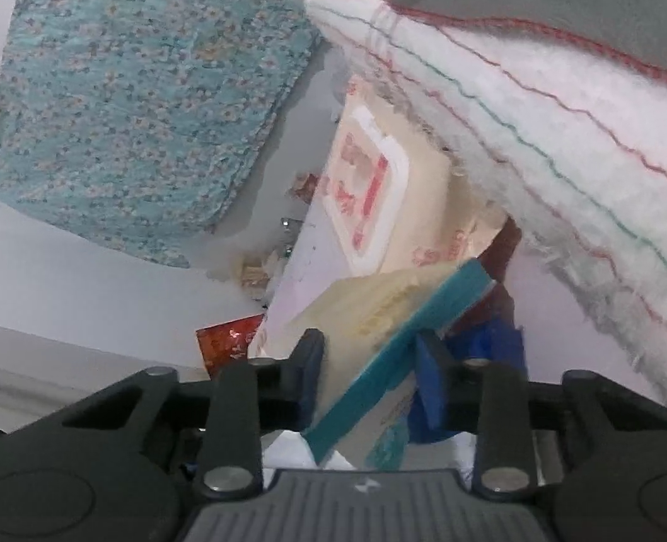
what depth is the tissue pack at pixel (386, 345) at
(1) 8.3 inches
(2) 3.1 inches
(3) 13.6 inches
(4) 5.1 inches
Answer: (4) 5.1 inches
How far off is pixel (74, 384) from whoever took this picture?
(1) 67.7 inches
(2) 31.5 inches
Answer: (1) 67.7 inches
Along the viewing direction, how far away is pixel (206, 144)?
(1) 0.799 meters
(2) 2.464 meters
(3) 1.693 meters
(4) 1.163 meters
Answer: (3) 1.693 meters
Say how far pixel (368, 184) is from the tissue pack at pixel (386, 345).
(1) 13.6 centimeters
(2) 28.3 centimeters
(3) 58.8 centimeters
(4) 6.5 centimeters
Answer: (1) 13.6 centimeters
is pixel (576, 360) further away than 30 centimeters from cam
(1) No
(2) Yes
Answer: (1) No
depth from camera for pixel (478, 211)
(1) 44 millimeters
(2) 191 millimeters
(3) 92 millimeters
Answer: (2) 191 millimeters
